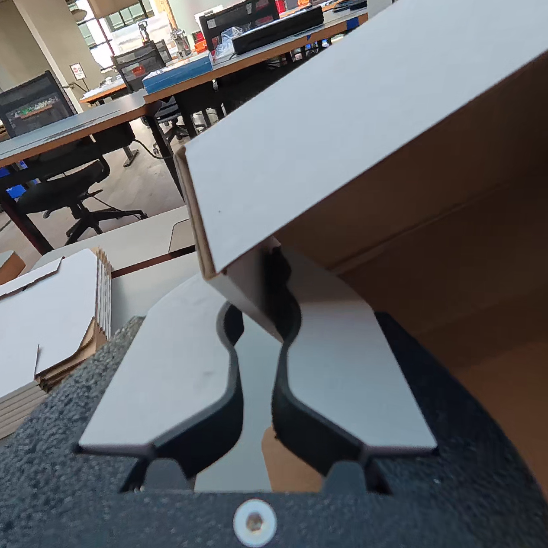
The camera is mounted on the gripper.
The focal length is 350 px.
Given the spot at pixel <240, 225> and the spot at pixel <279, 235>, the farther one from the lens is the spot at pixel <279, 235>.
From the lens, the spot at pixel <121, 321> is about 397 millimeters away.
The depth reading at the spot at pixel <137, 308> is 407 millimeters.
